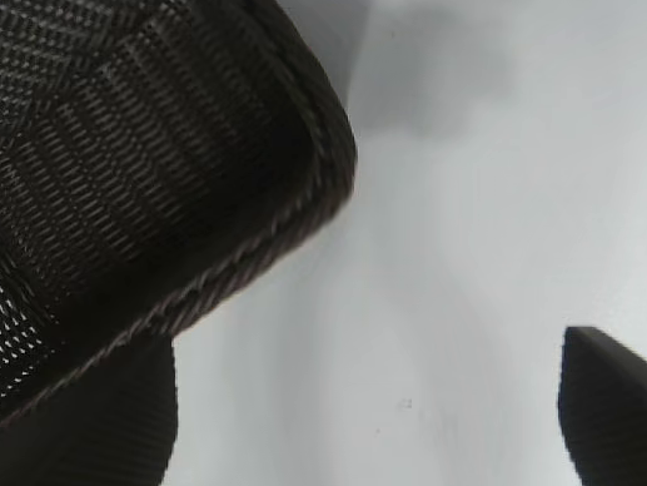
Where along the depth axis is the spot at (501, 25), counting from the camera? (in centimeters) 32.8
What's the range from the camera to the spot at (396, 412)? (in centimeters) 35.2
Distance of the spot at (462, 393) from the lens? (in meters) 0.342
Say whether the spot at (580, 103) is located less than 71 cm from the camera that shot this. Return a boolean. True
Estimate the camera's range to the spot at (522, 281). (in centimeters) 33.1
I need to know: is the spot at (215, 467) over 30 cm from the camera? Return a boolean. True
